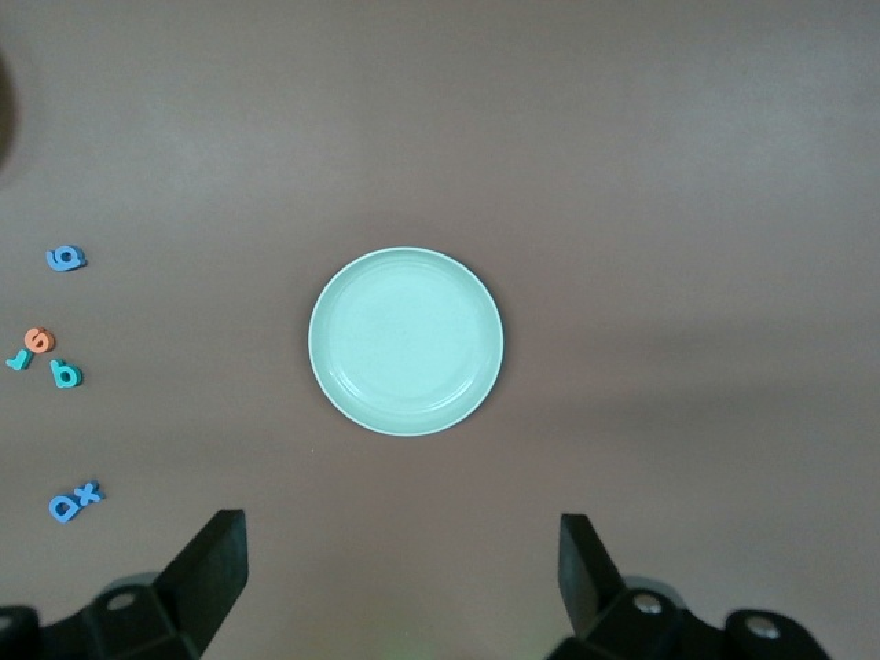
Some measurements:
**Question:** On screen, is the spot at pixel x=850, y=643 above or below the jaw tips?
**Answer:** below

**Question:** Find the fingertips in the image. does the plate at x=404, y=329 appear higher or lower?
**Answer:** higher

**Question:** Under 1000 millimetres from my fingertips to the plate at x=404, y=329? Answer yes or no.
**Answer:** yes

